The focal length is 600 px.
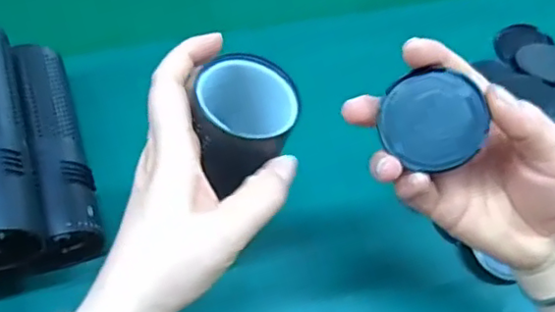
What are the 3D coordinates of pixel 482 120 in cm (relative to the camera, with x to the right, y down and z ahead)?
(9.5, -1.6, 29.0)

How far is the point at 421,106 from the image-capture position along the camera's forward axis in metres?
0.300

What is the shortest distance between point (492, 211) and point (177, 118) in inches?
6.86

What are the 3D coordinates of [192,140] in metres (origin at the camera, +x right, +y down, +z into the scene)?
(-0.042, -0.007, 0.289)

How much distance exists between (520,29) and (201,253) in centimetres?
39.8

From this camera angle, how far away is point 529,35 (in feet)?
1.781

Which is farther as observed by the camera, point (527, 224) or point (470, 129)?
point (527, 224)

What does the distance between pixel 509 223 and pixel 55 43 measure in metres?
2.362

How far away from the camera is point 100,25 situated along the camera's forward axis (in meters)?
2.498

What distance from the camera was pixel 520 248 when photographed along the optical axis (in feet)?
1.078

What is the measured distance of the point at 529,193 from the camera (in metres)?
0.314

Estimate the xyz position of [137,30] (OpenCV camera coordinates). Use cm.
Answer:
(-57.3, -50.6, 243.3)

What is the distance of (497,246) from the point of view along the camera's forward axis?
0.329 meters

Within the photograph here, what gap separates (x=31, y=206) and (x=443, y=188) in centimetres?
23.6

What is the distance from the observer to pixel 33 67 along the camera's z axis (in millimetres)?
438

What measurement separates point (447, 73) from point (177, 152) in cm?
13.5

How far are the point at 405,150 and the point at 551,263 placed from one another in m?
0.114

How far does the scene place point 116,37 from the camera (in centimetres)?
247.3

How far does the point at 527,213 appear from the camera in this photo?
0.321 metres
